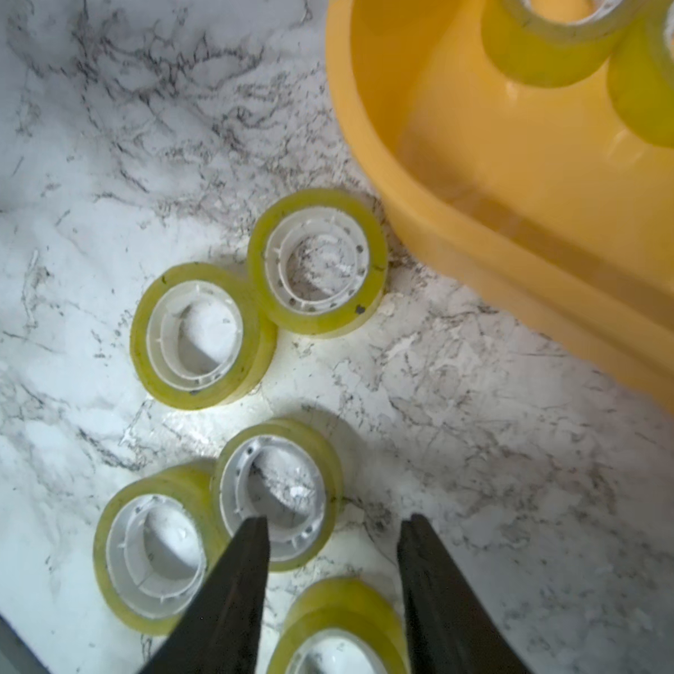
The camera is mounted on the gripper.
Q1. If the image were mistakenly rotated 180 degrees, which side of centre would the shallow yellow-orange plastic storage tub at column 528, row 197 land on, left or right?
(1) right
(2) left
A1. (2) left

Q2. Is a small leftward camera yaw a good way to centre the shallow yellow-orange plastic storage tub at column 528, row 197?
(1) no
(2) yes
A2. (1) no

